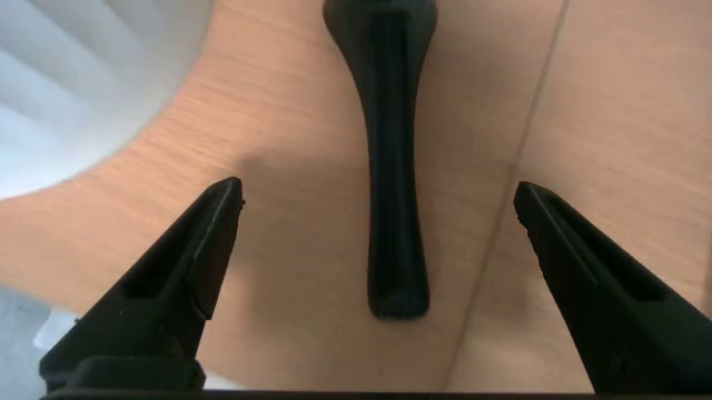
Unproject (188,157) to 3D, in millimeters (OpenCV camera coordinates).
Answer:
(-70, -18, 155)

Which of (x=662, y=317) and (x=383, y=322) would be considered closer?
(x=662, y=317)

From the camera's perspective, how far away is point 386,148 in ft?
0.462

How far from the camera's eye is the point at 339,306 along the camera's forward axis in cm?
14.6

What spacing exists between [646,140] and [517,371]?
0.123 metres

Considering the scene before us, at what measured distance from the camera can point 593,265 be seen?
0.284 feet

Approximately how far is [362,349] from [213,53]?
5.58 inches

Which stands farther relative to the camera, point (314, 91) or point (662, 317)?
point (314, 91)

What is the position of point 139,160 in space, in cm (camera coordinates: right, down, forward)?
(-9.1, -1.6, 15.4)

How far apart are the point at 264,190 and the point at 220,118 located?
0.122 ft

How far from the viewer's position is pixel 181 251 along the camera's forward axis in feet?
0.292

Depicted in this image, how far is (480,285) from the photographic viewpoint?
0.490 feet

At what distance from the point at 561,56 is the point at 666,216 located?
0.087 meters

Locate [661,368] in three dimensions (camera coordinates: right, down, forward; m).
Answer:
(0.055, 0.030, 0.065)

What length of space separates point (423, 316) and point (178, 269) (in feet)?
0.316

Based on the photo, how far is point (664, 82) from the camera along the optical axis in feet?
0.581

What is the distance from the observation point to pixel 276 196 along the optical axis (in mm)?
155

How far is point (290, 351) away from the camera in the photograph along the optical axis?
141mm

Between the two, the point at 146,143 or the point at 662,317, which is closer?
the point at 662,317

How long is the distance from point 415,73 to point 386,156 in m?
0.038

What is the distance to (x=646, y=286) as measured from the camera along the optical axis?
8.0 cm
